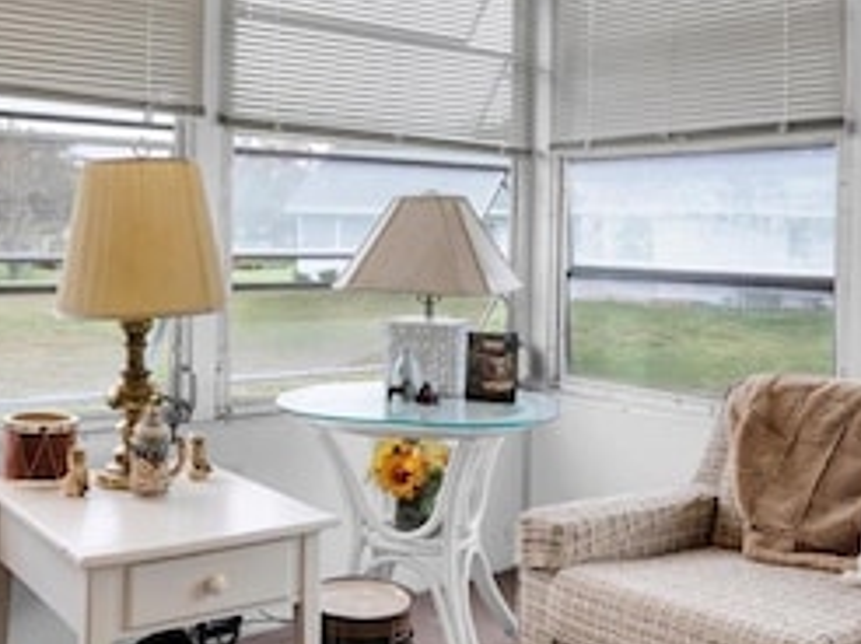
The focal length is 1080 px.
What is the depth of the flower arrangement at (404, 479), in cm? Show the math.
Edges: (409, 438), (409, 531)
Real size ≈ 25.7 cm
Apparent size = 531 - 438 = 93 px
Distance from the camera = focal length · real size / apparent size = 1080 · 25.7 / 93 = 298.5 cm
